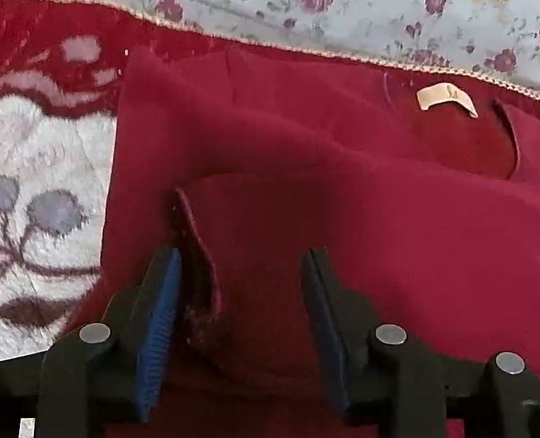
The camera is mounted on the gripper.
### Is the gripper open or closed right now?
The gripper is open, with its two dark fingers spread apart.

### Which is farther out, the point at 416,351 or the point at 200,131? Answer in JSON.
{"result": "point at 200,131"}

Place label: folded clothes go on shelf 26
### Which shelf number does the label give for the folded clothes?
Shelf 26

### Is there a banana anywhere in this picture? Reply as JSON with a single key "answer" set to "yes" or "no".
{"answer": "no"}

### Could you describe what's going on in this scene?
A dark two-fingered gripper is positioned over a piece of deep red cloth that looks like a folded garment, with a neckline and a small pale tag near the top right. The cloth lies on a red and white patterned fabric, and a lighter floral fabric runs along the top edge.

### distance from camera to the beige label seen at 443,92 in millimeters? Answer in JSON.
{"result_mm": 266}

